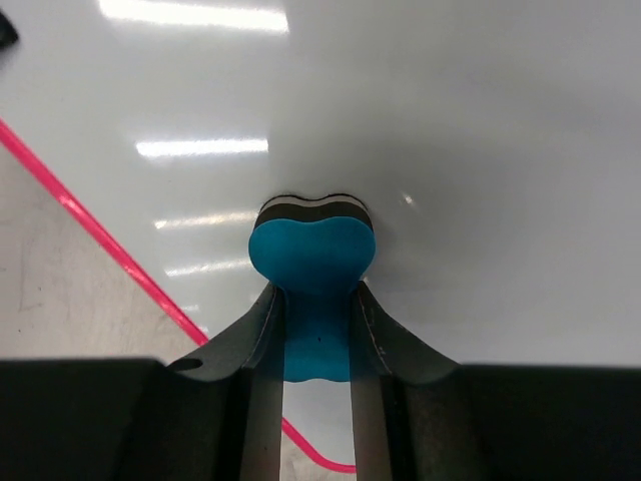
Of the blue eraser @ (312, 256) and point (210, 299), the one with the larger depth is point (210, 299).
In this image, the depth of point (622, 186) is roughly 12.6 centimeters.
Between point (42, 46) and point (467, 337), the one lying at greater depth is point (467, 337).
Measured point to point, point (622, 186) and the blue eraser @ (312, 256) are 10.3 centimeters apart.
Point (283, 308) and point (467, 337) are 7.7 centimeters apart.
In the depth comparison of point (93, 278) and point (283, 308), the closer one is point (283, 308).
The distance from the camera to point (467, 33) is 10.8 centimeters.
